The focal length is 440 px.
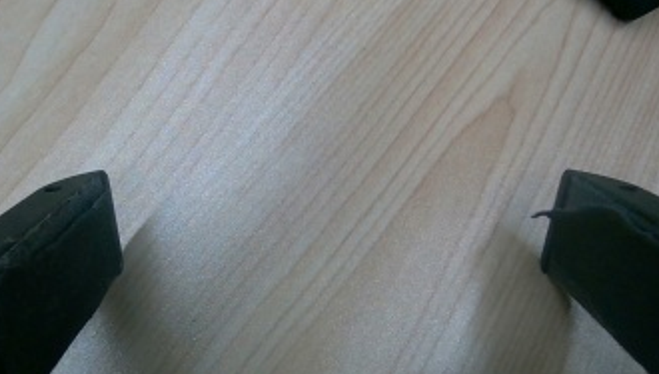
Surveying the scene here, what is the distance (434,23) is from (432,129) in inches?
1.38

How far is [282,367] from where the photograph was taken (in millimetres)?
86

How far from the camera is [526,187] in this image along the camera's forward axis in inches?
4.18

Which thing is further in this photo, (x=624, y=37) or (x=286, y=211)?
(x=624, y=37)

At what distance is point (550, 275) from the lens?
96 mm

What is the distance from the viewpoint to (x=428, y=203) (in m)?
0.10

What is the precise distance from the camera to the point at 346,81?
11.5 cm

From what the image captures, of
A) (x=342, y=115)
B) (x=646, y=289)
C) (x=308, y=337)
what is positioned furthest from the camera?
(x=342, y=115)

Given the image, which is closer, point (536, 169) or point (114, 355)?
point (114, 355)

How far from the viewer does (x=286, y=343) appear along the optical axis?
88mm

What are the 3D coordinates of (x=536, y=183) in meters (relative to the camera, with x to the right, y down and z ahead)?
(0.049, -0.001, 0.107)

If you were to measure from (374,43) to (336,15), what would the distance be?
0.01m

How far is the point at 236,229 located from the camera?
0.10 metres

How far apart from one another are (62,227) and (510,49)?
0.12 m

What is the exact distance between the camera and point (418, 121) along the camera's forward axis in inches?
4.39

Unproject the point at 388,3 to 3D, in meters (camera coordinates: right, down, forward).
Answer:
(0.017, -0.053, 0.127)

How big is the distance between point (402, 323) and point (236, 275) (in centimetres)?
3.7

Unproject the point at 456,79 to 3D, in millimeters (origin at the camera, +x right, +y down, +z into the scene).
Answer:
(33, -29, 118)

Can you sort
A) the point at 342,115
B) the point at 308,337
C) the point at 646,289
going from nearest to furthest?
the point at 646,289 → the point at 308,337 → the point at 342,115

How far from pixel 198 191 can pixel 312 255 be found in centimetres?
3.1

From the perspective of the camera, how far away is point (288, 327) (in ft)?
0.29

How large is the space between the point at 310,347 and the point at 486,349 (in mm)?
36

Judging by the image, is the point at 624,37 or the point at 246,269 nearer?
the point at 246,269
